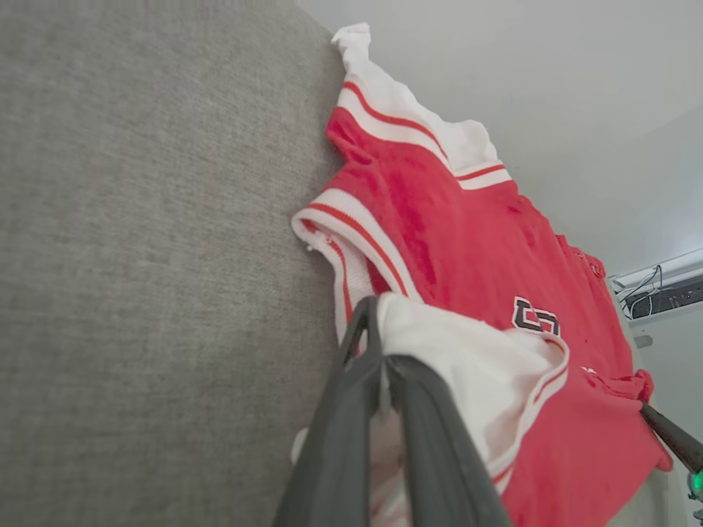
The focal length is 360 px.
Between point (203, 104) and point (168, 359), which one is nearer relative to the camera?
point (168, 359)

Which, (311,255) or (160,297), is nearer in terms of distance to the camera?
(160,297)

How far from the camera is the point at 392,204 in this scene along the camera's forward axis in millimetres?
189

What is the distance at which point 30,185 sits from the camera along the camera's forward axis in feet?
0.342

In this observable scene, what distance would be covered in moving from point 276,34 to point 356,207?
120 mm

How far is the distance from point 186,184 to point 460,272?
14.0 centimetres

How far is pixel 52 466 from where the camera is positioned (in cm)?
8.5

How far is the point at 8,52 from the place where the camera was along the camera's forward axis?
0.376 feet

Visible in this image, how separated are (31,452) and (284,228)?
9.6cm

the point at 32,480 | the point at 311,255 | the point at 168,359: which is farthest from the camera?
the point at 311,255

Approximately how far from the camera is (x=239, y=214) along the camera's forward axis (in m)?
0.138

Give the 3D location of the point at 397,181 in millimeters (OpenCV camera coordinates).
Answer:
(25, -45, 195)

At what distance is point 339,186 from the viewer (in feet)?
0.550

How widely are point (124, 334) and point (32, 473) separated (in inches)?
1.39

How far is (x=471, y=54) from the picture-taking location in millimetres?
404

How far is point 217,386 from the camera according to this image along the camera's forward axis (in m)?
0.111

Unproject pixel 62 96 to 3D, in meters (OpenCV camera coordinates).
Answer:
(-0.093, -0.054, 0.119)

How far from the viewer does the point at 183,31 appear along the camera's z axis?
0.162m

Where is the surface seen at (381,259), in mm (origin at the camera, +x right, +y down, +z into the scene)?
(13, -2, 157)

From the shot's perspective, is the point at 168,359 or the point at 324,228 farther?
the point at 324,228

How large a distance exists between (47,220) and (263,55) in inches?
5.23

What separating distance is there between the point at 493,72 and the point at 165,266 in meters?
0.454

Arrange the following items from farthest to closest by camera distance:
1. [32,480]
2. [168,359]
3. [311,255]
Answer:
[311,255], [168,359], [32,480]
